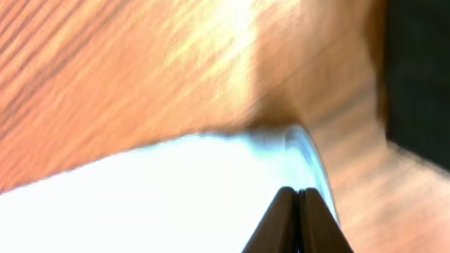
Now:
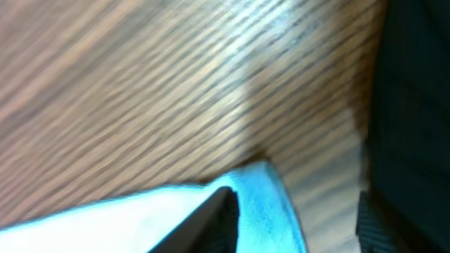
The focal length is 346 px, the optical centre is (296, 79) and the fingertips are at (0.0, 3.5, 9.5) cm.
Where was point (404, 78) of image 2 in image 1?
[416, 4]
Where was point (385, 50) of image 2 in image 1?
out of view
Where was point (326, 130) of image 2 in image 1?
[338, 63]
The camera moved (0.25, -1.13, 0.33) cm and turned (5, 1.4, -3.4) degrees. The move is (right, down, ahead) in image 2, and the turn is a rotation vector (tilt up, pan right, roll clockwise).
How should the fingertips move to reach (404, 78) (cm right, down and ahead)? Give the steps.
In image 1: (416, 4)
Lens distortion: small
Without the rotation = (416, 4) rotated by (-5, -1.4, 3.4) degrees = (408, 42)
Disparity in y = 42 - 78 = -36 px
Pixels from centre = 42 - 79 = -37 px
Depth = (focal length * move down - pixels from centre * move ahead) / disparity = (346 * (-1.13) - (-37) * 0.33) / (-36) = (-390.98 - (-12.21)) / (-36) = -378.77 / (-36) = 10.5 cm
Right of the camera = (x - centre x) * depth / focal length = (404 - 296) * 10.5 / 346 = 3.3 cm
Down from the camera = (y - centre y) * depth / focal length = (78 - 79) * 10.5 / 346 = 0.0 cm
From the fingertips = (right, down, depth) - fingertips = (3.3, 0.0, 10.5) - (0.0, 3.5, 9.5) = (3.3, -3.5, 1.0) cm
Between the fingers? no
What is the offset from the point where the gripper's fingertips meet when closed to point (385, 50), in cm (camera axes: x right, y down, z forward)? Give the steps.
In image 1: out of view, so can't triangulate
Depth ~ 11.1 cm
Right of the camera = (x - centre x) * depth / focal length = (385 - 296) * 11.1 / 346 = 2.9 cm
Down from the camera = (y - centre y) * depth / focal length = (50 - 79) * 11.1 / 346 = -0.9 cm
From the fingertips = (right, down, depth) - fingertips = (2.9, -0.9, 11.1) - (0.0, 3.5, 9.5) = (2.9, -4.4, 1.6) cm
Between the fingers? no
